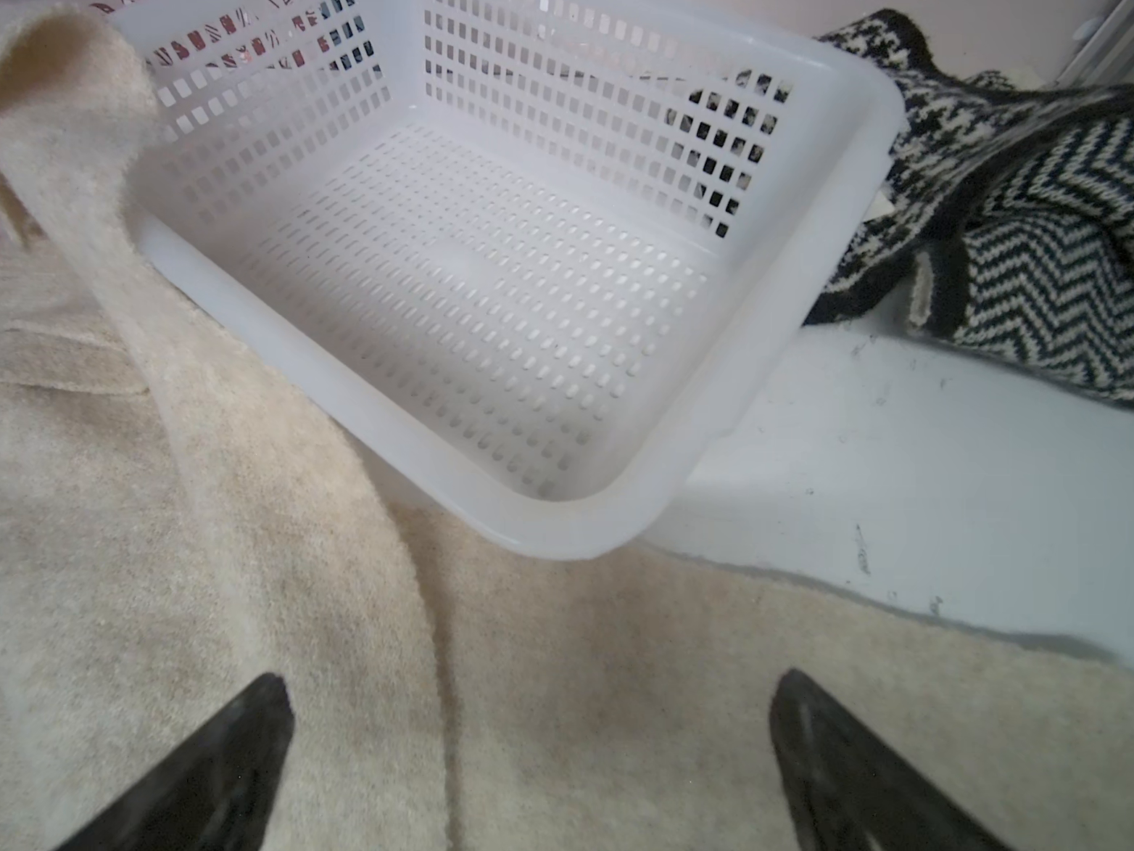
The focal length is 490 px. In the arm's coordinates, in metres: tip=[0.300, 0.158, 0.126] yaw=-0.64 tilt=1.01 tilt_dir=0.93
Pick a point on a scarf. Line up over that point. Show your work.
Scarf: pixel (46, 114)
Going straight down, the gripper lands at: (522, 719)
Offset right in the image ~ -0.196 m
Offset up in the image ~ 0.197 m
Image right, in the arm's axes = (cos(yaw), sin(yaw)) = (cos(-0.64), sin(-0.64)) = (0.802, -0.597)
Image up, in the arm's axes = (-sin(yaw), cos(yaw)) = (0.597, 0.802)
Move = offset right * image right + offset up * image up = -0.196 * (0.802, -0.597) + 0.197 * (0.597, 0.802) = (-0.040, 0.275) m
New position = tip + move = (0.300, 0.158) + (-0.040, 0.275) = (0.260, 0.433) m
Distance to move = sqrt((-0.040)**2 + 0.275**2) = 0.278 m
Lined up to begin with (within 0.02 m)? 0.278 >= 0.02, so no
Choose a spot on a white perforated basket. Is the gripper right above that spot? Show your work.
White perforated basket: pixel (505, 288)
Going straight down, the gripper lands at: (522, 719)
Offset right in the image ~ -0.011 m
Offset up in the image ~ 0.215 m
Image right, in the arm's axes = (cos(yaw), sin(yaw)) = (cos(-0.64), sin(-0.64)) = (0.802, -0.597)
Image up, in the arm's axes = (-sin(yaw), cos(yaw)) = (0.597, 0.802)
Move = offset right * image right + offset up * image up = -0.011 * (0.802, -0.597) + 0.215 * (0.597, 0.802) = (0.120, 0.179) m
New position = tip + move = (0.300, 0.158) + (0.120, 0.179) = (0.420, 0.337) m
Distance to move = sqrt(0.120**2 + 0.179**2) = 0.216 m
Lined up (within 0.02 m)? 0.216 >= 0.02, so no
